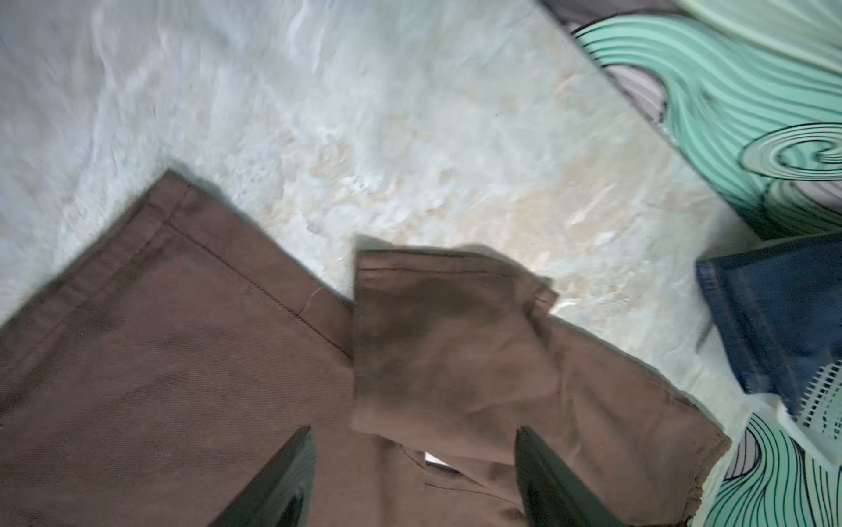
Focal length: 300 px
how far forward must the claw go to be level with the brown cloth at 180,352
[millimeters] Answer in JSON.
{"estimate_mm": 94}
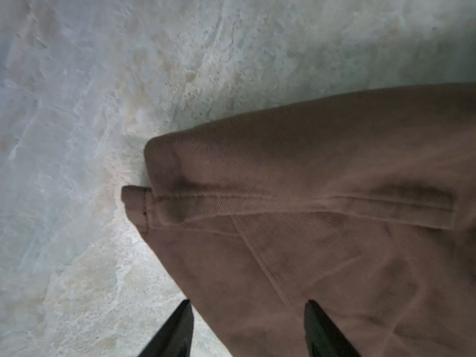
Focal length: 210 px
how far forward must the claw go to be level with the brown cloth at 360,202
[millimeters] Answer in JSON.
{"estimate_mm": 55}
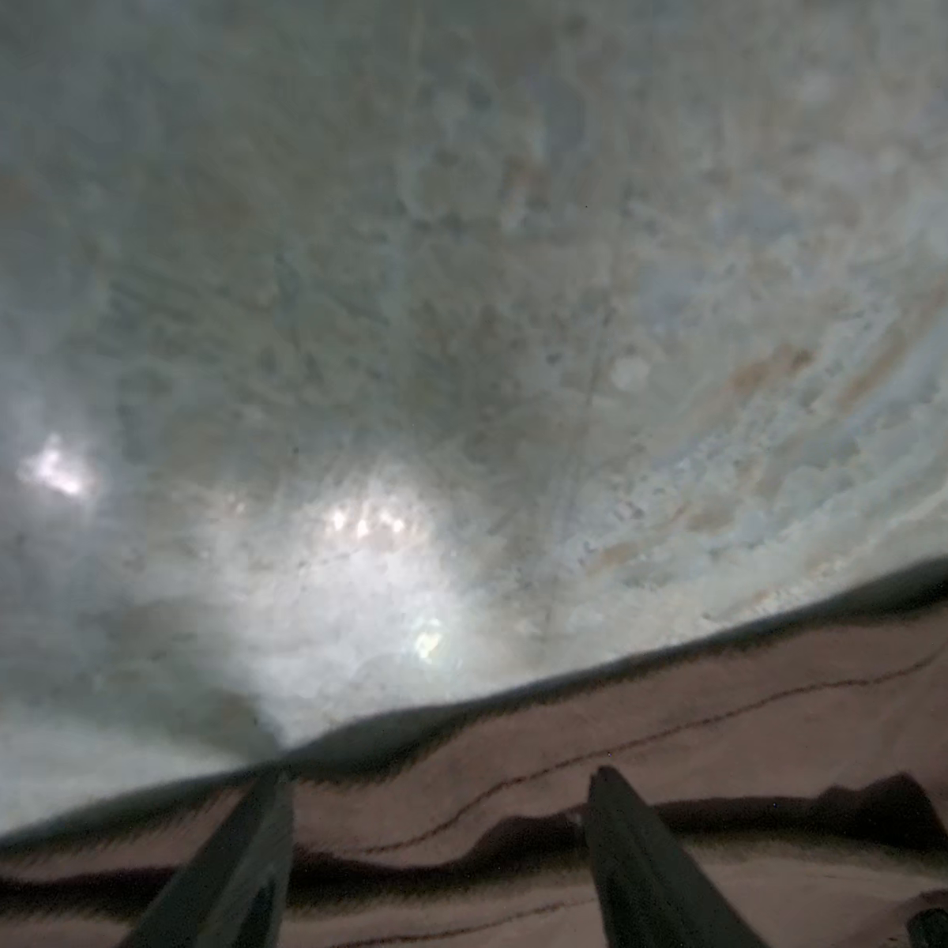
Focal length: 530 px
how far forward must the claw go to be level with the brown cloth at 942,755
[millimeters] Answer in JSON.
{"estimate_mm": 53}
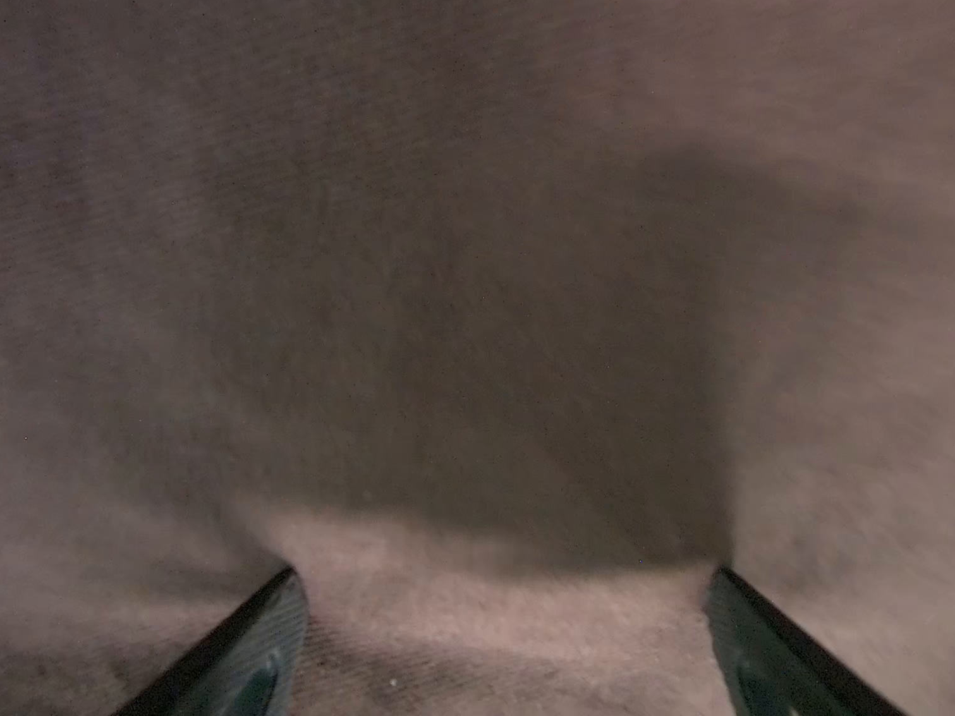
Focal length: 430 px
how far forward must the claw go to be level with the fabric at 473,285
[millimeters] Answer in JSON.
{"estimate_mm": 13}
